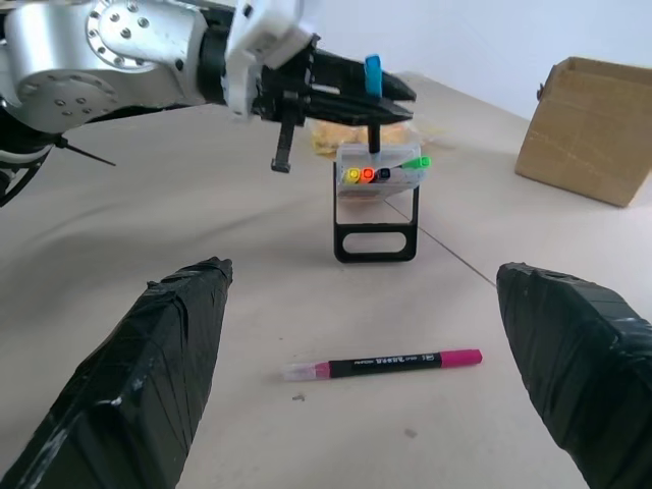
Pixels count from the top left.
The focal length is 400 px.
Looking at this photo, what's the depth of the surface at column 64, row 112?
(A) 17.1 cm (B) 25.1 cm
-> B
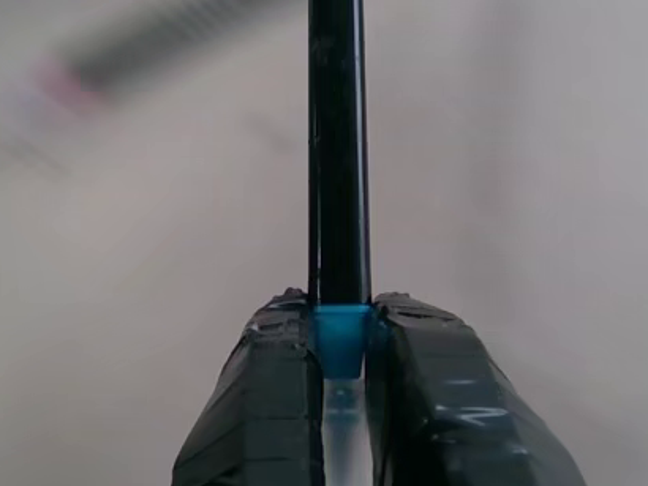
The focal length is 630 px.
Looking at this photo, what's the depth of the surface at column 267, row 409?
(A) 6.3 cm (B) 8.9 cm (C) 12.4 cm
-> A
